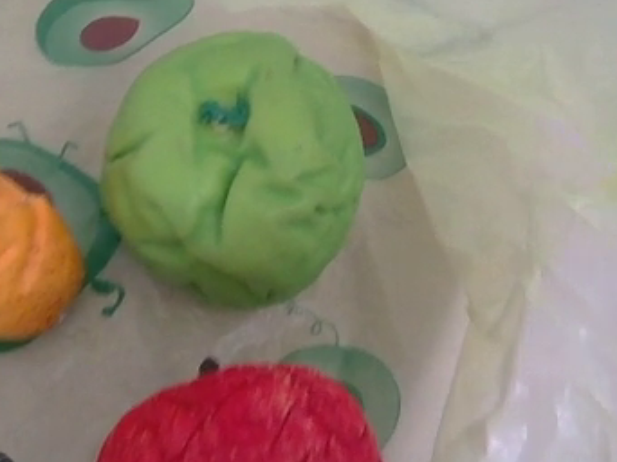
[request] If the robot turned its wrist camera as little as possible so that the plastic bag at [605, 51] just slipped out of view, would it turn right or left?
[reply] Left.
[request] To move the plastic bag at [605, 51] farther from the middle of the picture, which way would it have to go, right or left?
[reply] Right.
